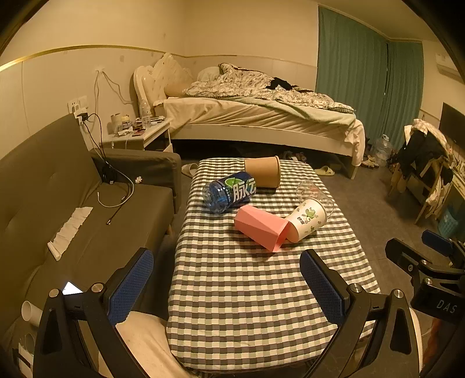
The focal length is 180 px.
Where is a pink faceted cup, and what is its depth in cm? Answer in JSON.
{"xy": [260, 226], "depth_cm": 30.3}
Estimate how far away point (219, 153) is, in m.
1.742
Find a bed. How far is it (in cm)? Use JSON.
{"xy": [261, 116], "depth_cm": 130.4}
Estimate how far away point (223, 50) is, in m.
2.015
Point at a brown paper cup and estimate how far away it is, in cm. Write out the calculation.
Position in the image: (263, 171)
Edge pixels: (261, 157), (264, 189)
Span in pixels = √((264 − 261)² + (189 − 157)²) = 32 px
Real span ≈ 8.3 cm
Distance from the camera = focal length × real span / span in pixels = 180 × 8.3 / 32 = 46.7 cm
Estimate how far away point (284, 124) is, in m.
1.314
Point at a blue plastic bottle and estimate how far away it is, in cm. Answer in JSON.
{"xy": [229, 192], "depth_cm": 37.0}
